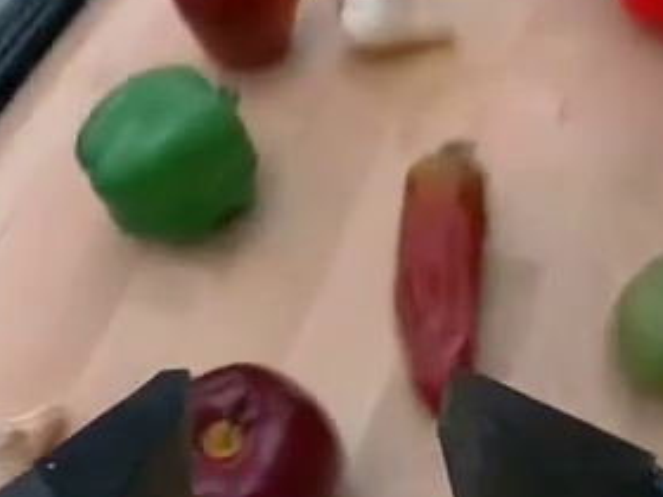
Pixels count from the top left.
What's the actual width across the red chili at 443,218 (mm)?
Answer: 36
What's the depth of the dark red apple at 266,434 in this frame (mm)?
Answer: 254
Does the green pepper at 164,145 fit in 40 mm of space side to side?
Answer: no
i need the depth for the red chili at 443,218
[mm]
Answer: 336
